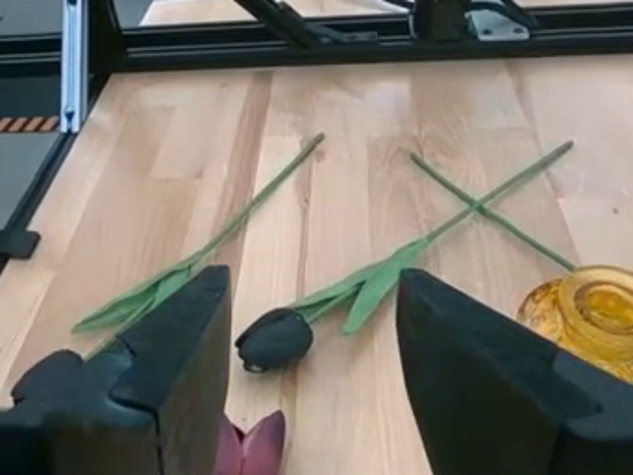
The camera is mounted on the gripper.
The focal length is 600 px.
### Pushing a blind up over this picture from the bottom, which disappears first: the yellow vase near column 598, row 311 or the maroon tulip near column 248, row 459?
The maroon tulip

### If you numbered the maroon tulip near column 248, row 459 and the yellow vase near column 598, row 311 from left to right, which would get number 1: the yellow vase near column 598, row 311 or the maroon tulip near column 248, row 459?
The maroon tulip

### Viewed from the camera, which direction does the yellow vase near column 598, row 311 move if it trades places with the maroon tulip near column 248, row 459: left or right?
Left

